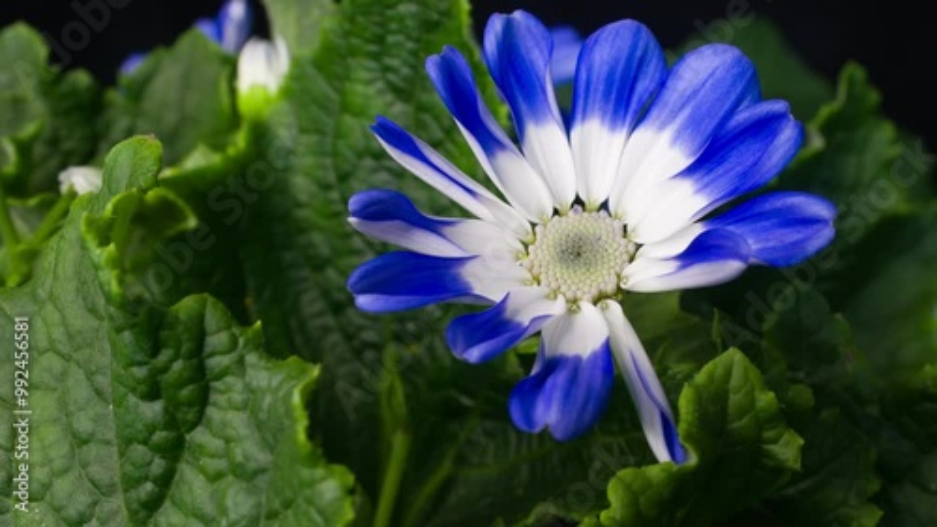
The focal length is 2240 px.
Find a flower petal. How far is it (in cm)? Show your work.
Pixel: (531, 98)
Opposite edges: (506, 15), (566, 209)
Span in the image = sqrt((566 - 506)**2 + (209 - 15)**2) = 203 px
Actual span ~ 2.2 cm
Depth = focal length * actual span / span in the image = 2240 * 2.2 / 203 = 24.3 cm
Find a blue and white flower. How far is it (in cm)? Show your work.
Pixel: (589, 210)
Opposite edges: (360, 308), (788, 113)
Span in the image = sqrt((788 - 360)**2 + (308 - 113)**2) = 470 px
Actual span ~ 4.9 cm
Depth = focal length * actual span / span in the image = 2240 * 4.9 / 470 = 23.4 cm
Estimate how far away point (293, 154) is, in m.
0.269
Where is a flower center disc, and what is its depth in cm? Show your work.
Pixel: (580, 255)
Opposite edges: (525, 261), (632, 250)
Span in the image = sqrt((632 - 525)**2 + (261 - 250)**2) = 108 px
Actual span ~ 1.1 cm
Depth = focal length * actual span / span in the image = 2240 * 1.1 / 108 = 22.8 cm
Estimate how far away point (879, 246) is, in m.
0.294
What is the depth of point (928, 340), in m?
0.290
